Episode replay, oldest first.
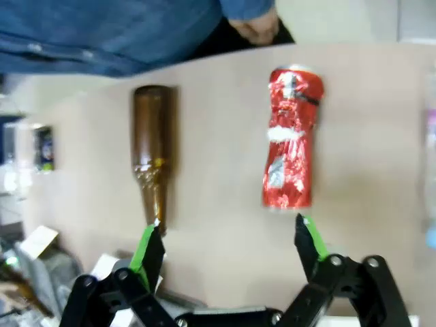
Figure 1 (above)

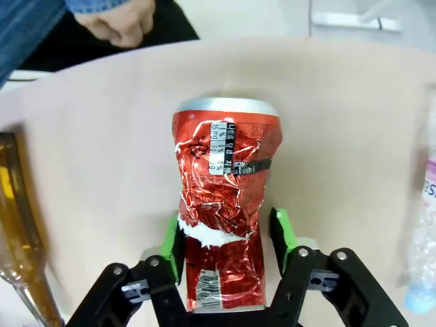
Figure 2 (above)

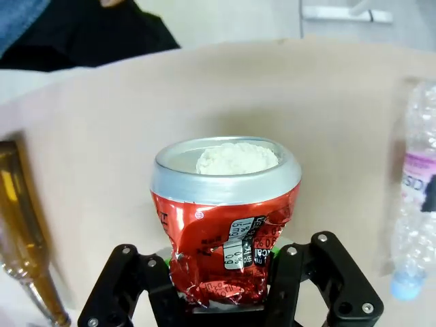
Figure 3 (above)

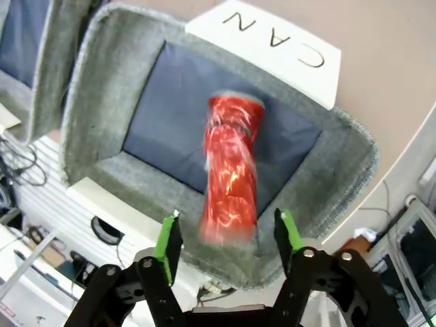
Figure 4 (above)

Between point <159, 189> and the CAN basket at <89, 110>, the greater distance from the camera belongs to point <159, 189>.
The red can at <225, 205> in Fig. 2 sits 10.3 centimetres from the camera.
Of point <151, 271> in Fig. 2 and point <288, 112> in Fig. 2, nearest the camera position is point <151, 271> in Fig. 2.
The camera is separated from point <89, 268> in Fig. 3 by 19.2 centimetres.
